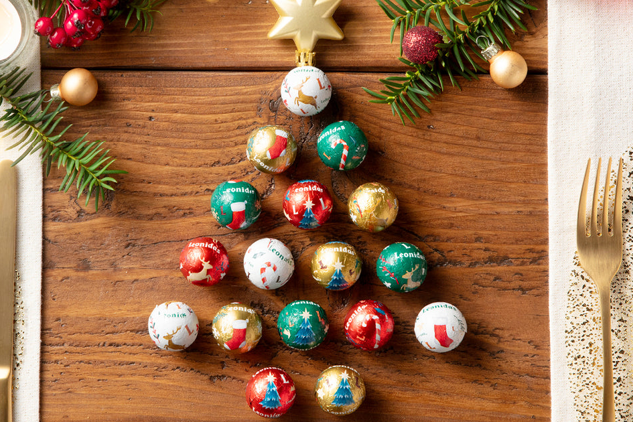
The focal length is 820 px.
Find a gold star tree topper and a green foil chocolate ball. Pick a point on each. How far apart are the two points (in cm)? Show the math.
Gold star tree topper: at (306, 17), depth ≈ 43.3 cm
Green foil chocolate ball: at (303, 325), depth ≈ 41.9 cm
Gap across the image ≈ 16.0 cm
Depth gap = 43.3 - 41.9 = 1.4 cm
Straight-line distance = sqrt(gap across the image^2 + depth gap^2) = sqrt(16.0^2 + 1.4^2) = 16.1 cm
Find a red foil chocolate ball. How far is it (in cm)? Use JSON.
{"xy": [369, 325], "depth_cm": 41.8}
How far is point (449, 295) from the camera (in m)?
0.44
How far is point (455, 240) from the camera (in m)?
0.44
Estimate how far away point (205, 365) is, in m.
0.44
